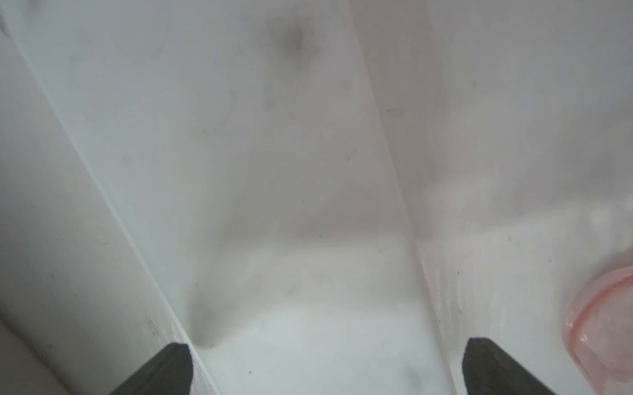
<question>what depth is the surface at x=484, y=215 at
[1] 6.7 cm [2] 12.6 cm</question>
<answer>2</answer>
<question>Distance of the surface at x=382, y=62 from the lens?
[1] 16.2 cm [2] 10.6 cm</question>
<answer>2</answer>
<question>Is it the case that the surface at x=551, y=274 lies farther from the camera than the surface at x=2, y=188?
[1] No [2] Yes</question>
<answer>2</answer>
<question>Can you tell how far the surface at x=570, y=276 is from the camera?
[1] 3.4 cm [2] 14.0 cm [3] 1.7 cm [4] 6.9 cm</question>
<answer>2</answer>
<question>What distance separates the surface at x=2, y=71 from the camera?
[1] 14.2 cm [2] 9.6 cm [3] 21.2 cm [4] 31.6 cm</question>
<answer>2</answer>
